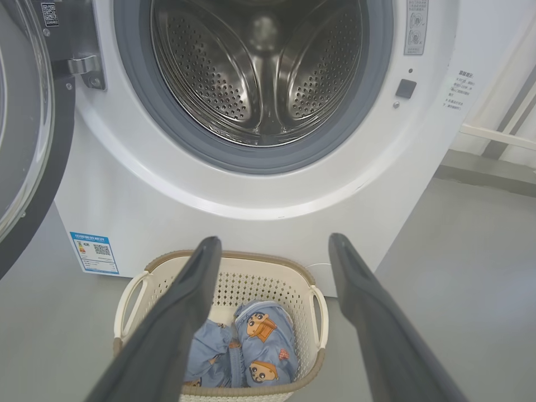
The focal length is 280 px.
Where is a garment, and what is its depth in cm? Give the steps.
Position in the image: (263, 321)
Edges: (242, 347), (294, 337)
Size in pixels = sqrt((294 - 242)**2 + (347 - 337)**2) = 53 px
True size ~ 8.5 cm
Distance from the camera = focal length * true size / size in pixels = 280 * 8.5 / 53 = 44.9 cm
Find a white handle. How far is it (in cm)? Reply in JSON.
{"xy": [317, 295], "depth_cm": 44.0}
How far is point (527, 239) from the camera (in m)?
0.969
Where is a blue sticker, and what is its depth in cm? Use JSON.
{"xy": [92, 244], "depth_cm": 47.6}
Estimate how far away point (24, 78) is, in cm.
22.9
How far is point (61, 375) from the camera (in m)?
0.398
